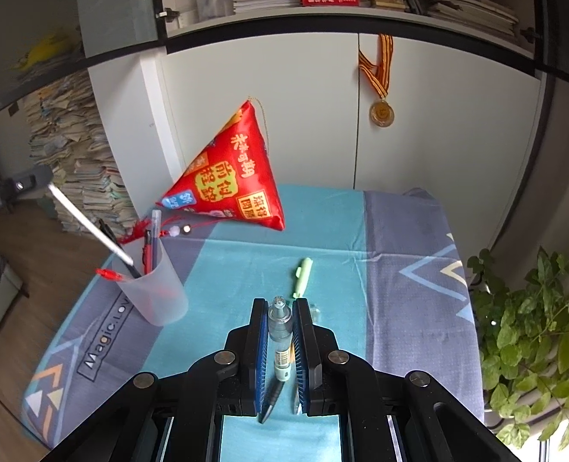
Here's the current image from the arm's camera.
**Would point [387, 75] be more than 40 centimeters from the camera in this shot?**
yes

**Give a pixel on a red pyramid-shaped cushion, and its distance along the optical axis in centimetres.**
[229, 180], 39 centimeters

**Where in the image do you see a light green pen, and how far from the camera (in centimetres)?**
[303, 277], 34 centimeters

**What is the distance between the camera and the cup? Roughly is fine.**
about 27 centimeters

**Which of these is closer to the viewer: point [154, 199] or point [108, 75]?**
point [108, 75]

